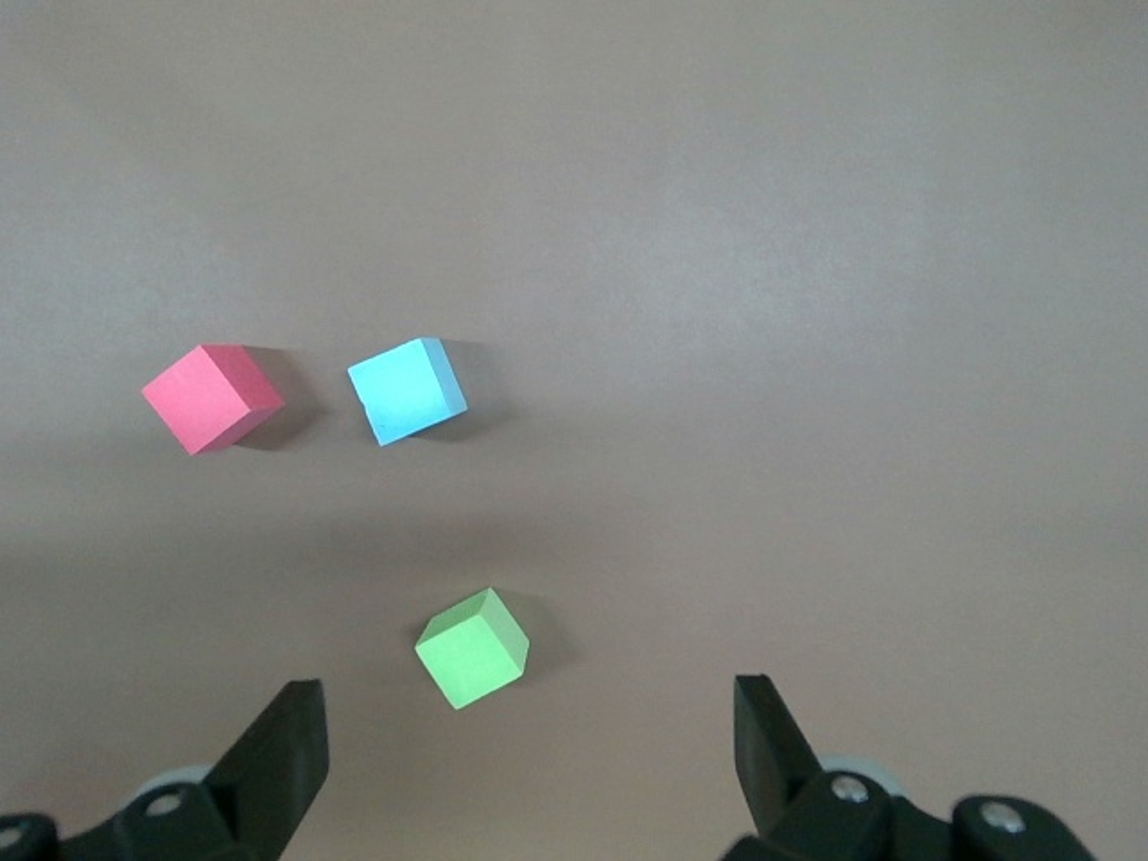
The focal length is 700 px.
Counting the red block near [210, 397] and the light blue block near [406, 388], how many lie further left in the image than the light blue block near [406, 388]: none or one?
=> one
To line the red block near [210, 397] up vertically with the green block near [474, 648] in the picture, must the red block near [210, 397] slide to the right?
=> yes
